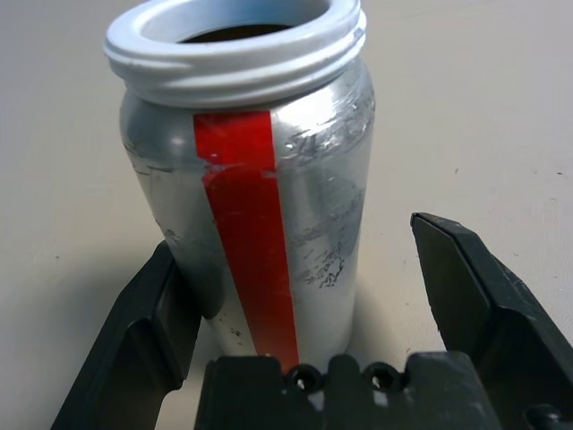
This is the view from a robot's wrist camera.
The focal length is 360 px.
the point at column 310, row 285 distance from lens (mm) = 80
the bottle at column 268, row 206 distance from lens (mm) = 61
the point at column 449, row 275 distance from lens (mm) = 91
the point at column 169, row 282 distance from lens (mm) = 84
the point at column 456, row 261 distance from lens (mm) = 88
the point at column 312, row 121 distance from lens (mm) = 58
